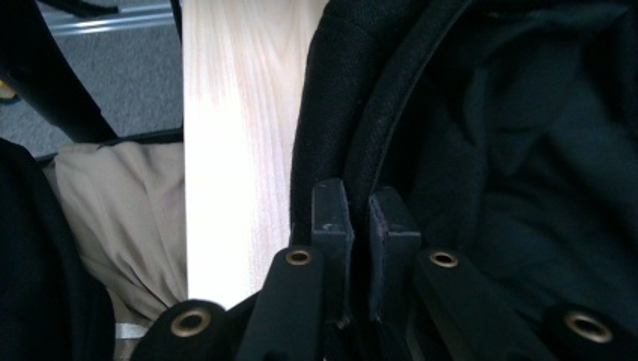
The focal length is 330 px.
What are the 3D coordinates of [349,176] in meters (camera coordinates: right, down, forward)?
(0.009, -0.001, 0.094)

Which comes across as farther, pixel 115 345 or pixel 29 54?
pixel 29 54

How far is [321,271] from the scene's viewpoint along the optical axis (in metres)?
0.066

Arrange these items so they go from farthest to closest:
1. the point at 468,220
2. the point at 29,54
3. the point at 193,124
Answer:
the point at 29,54
the point at 193,124
the point at 468,220

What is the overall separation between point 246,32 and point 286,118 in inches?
3.03

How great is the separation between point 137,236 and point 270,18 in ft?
0.711

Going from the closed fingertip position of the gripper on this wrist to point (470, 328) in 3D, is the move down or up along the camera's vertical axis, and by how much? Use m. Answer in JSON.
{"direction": "down", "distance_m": 0.017}

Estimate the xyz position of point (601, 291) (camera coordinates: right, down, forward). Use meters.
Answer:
(0.151, 0.059, 0.174)

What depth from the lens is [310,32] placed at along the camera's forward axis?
0.235 metres

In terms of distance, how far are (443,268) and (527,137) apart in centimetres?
15.3

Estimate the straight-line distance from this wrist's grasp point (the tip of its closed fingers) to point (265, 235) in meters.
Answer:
0.090

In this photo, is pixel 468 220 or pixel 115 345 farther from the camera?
pixel 115 345

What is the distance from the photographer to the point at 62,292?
243 millimetres

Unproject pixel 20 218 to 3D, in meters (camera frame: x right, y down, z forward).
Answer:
(-0.217, 0.028, 0.236)

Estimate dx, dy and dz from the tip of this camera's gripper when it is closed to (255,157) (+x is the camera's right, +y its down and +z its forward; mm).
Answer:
(-48, -21, 93)

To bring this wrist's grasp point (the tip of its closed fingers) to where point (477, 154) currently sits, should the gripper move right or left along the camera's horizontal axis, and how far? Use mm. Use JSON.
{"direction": "right", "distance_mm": 70}

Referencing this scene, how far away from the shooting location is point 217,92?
0.219 meters

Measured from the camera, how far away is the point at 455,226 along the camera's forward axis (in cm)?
16.2

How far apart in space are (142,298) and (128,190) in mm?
97

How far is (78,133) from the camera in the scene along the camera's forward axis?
0.429m

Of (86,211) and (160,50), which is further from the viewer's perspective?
(160,50)

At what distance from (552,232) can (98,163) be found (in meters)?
0.363

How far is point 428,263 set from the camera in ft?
0.222

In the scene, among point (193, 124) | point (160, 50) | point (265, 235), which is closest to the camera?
point (265, 235)

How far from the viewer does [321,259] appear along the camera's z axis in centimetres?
7.0

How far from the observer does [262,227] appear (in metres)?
0.191

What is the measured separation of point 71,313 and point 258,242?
0.173m
